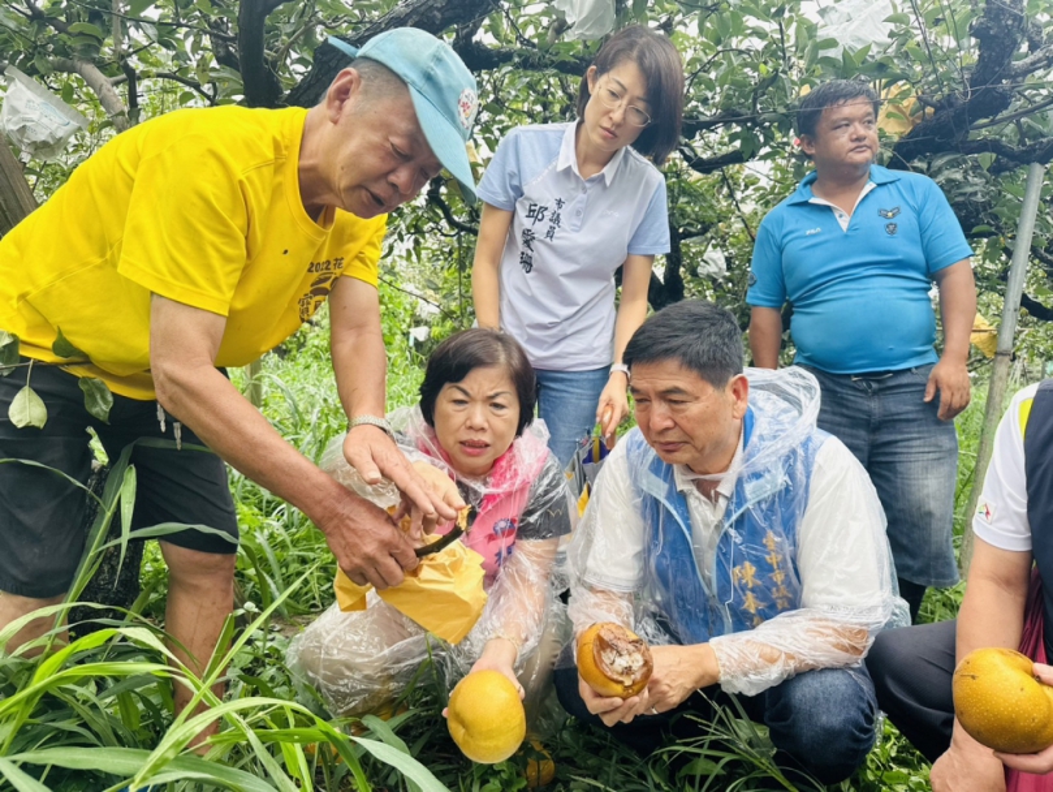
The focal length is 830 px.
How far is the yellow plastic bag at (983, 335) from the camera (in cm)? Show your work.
Endpoints: (977, 312), (992, 357)
Actual size: about 25.4 cm
Apparent size = sqrt((992 - 977)^2 + (357 - 312)^2) = 47 px
Distance from the camera = focal length * actual size / apparent size = 830 * 25.4 / 47 = 448.6 cm
